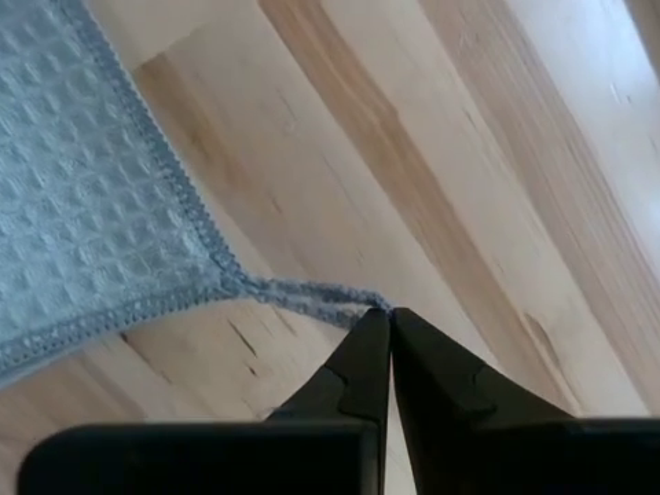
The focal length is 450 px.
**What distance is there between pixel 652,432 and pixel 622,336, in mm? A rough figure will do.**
My estimate is 164mm.

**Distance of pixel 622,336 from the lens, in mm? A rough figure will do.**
The camera is 170mm from pixel 622,336.

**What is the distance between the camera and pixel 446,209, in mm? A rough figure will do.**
The depth is 146mm.

